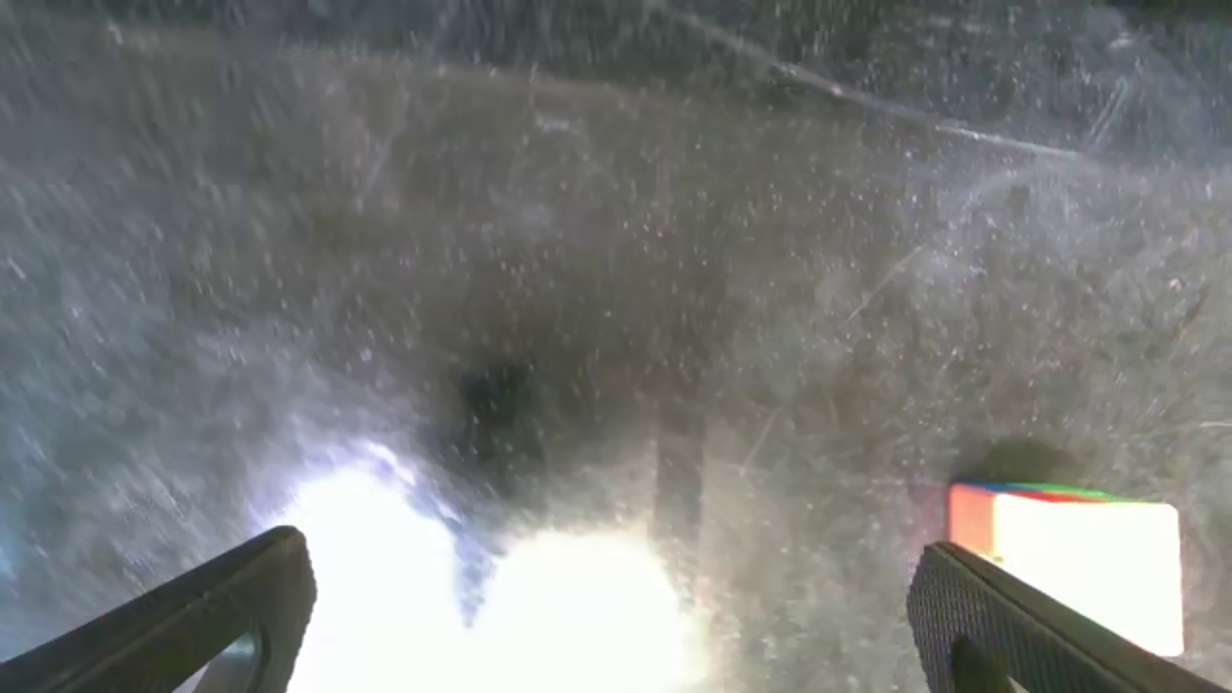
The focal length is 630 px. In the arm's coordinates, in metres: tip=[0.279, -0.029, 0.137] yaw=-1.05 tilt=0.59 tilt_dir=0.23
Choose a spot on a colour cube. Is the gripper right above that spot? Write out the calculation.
Colour cube: at (1063, 561)
Spot straight below the gripper: (549, 459)
Error right in the picture ≈ 0.169 m
Error up in the picture ≈ -0.030 m
Picture right, in the arm's axes = (cos(yaw), sin(yaw)) = (cos(-1.05), sin(-1.05)) = (0.498, -0.867)
Picture up, in the arm's axes = (-sin(yaw), cos(yaw)) = (0.867, 0.498)
Move = error right · picture right + error up · picture up = 0.169 · (0.498, -0.867) + (-0.030) · (0.867, 0.498) = (0.058, -0.161) m
Target = tip + move = (0.279, -0.029) + (0.058, -0.161) = (0.337, -0.190) m
Distance to move = √(0.058² + (-0.161)²) = 0.171 m
Lined up (within 0.02 m)? 0.171 ≥ 0.02, so no
